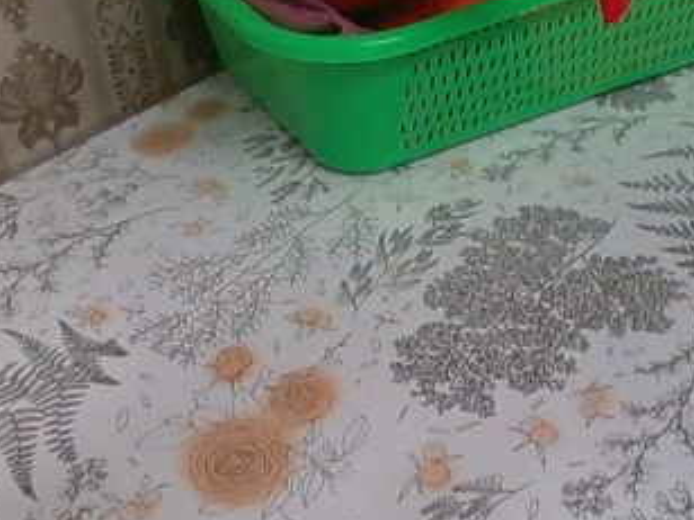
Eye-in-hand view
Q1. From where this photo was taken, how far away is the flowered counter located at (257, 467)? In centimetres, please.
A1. about 34.4 centimeters

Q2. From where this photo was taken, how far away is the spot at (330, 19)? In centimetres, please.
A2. about 43.9 centimeters

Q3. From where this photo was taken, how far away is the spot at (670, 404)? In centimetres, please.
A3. about 36.3 centimeters

